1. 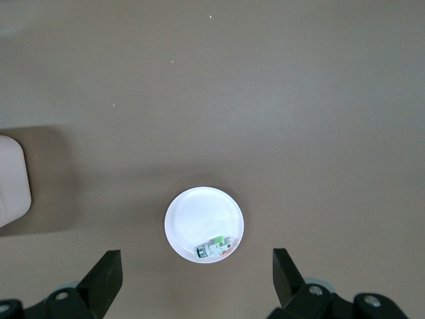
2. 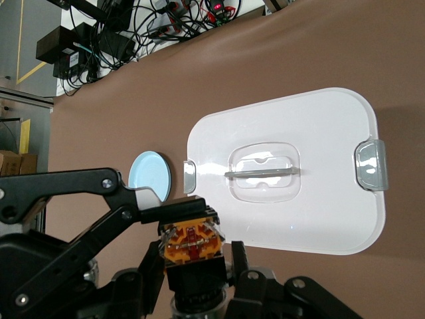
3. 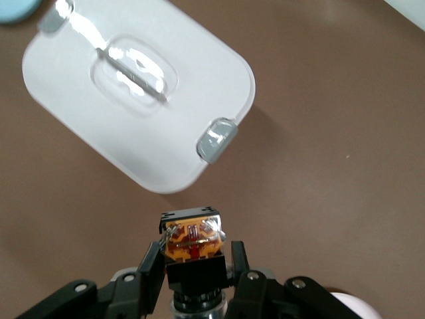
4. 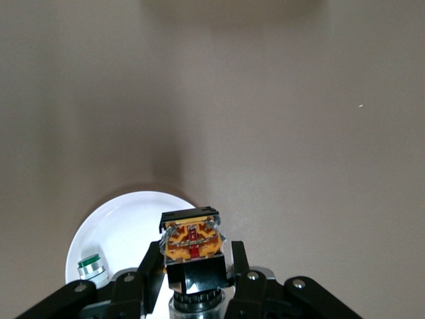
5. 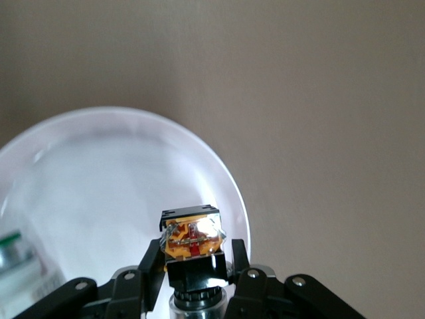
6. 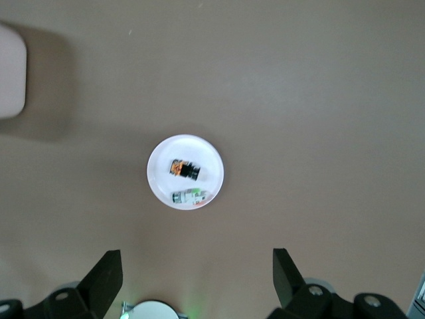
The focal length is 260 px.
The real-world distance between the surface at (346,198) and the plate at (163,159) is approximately 46.2 centimeters.
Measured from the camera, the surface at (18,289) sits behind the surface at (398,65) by 15.1 centimeters.
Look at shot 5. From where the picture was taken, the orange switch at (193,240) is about 13.7 centimeters away.
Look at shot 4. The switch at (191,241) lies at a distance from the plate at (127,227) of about 19.8 centimeters.
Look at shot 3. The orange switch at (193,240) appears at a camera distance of 13.6 centimeters.
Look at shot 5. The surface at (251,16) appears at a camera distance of 19.7 centimeters.
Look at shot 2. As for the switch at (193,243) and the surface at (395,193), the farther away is the surface at (395,193).
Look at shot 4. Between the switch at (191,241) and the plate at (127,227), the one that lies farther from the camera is the plate.
